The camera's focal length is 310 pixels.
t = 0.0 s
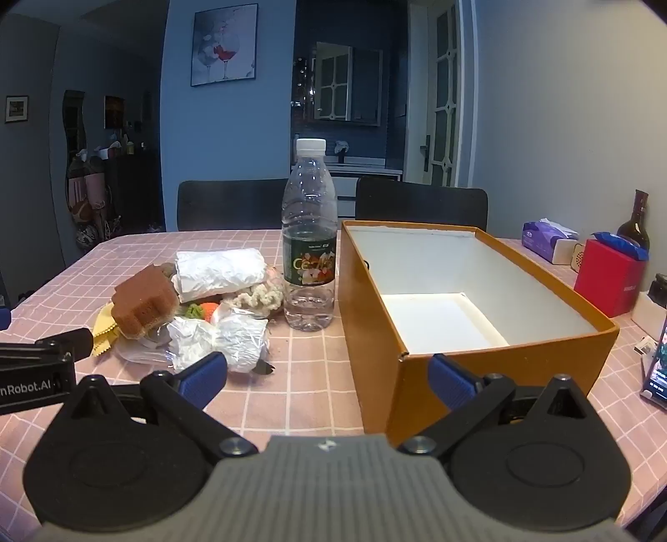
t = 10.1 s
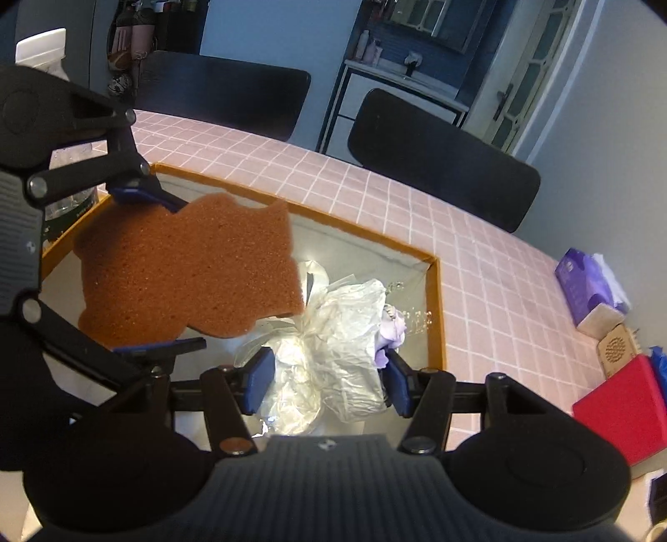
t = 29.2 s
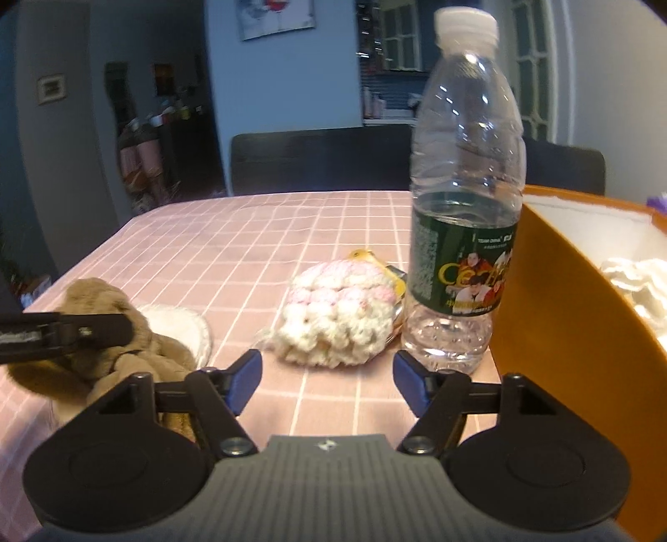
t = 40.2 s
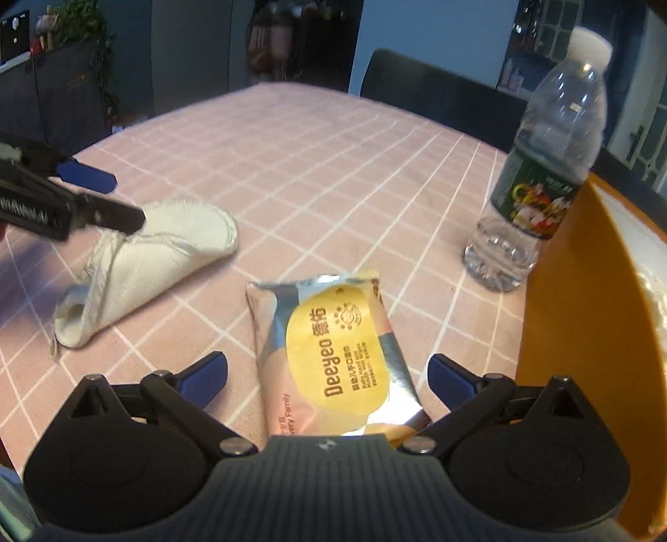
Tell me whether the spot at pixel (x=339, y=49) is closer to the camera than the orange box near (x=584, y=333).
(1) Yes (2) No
(2)
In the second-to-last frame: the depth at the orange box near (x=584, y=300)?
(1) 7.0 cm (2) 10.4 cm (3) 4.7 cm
(2)
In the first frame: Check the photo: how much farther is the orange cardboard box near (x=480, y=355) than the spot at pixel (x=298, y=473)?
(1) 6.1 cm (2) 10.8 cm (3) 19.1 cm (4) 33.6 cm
(2)
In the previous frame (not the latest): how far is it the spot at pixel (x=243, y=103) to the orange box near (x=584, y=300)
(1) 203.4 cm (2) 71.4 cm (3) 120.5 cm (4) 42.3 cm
(1)
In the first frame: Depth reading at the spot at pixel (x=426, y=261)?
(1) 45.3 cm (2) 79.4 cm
(1)
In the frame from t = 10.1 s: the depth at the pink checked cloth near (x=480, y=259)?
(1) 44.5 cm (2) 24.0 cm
(1)
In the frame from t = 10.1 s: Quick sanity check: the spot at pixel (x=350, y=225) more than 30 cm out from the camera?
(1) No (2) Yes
(1)
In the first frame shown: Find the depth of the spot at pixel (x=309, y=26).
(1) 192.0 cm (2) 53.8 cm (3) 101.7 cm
(1)
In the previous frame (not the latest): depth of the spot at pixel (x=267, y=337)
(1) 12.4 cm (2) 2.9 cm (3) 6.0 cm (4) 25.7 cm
(4)
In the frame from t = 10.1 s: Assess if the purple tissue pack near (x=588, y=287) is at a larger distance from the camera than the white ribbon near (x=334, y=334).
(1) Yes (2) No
(1)
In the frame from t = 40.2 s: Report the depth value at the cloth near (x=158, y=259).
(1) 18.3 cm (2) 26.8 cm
(1)
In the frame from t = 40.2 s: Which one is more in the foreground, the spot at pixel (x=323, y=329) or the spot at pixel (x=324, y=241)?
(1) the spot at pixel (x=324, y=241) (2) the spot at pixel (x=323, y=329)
(2)
